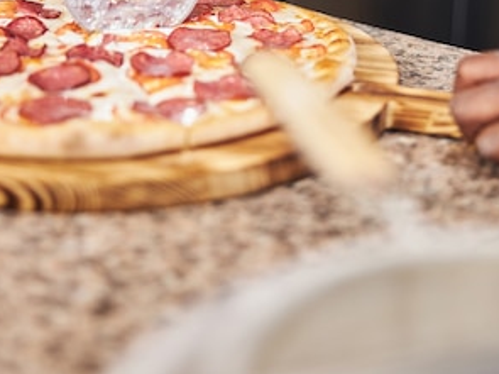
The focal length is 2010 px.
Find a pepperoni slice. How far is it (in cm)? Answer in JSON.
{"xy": [53, 109], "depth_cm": 113.1}
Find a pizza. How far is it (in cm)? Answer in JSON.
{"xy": [58, 70], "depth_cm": 118.2}
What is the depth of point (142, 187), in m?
1.09
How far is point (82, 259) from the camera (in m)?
1.04
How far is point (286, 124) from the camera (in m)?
1.14
